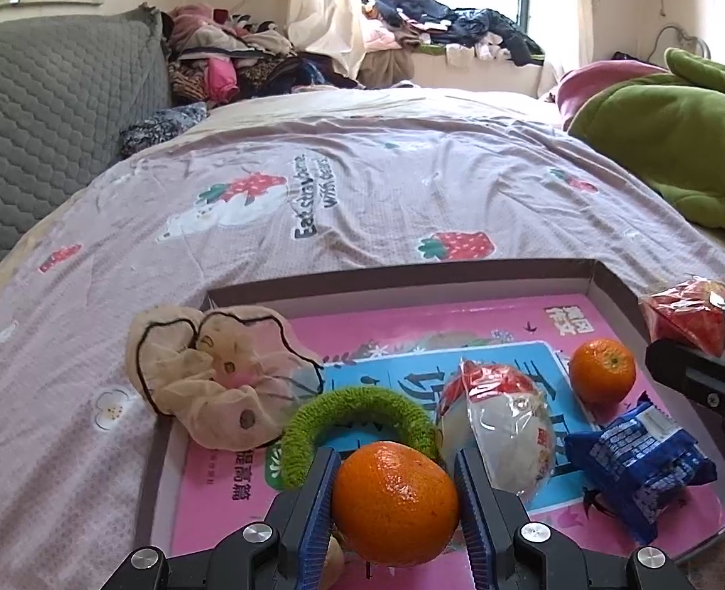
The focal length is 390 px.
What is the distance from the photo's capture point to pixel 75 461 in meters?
0.173

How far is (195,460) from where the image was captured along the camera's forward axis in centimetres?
18.0

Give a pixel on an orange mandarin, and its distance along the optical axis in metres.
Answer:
[394,500], 0.087 metres

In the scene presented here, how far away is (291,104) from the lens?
1169 millimetres

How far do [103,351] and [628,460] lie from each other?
13.58 inches

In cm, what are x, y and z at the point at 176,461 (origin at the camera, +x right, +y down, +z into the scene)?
(-9.9, 8.1, 17.2)

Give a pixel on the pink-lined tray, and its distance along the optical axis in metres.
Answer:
(407, 285), 0.273 metres

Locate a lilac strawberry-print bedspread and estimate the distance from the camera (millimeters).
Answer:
[344,197], 436 millimeters

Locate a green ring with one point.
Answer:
(357,424)

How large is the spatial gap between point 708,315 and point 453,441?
0.380ft

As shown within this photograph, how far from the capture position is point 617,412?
0.600 feet

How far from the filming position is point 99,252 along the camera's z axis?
38.8 centimetres

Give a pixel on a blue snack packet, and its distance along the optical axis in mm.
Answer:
[639, 474], 123 mm

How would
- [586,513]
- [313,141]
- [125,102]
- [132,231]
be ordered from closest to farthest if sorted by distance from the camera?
[586,513] < [132,231] < [313,141] < [125,102]

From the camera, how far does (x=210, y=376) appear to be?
0.181 m

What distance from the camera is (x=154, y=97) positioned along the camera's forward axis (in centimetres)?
119.7

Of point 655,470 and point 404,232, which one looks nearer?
point 655,470

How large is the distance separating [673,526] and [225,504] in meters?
0.226

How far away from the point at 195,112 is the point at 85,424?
1.286m

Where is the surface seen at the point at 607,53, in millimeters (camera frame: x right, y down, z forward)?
(1749, -1953, 2099)

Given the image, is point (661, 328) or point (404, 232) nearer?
point (661, 328)

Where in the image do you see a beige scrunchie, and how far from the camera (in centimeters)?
(212, 373), 18.3 centimeters

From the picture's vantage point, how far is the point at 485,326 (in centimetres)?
25.2
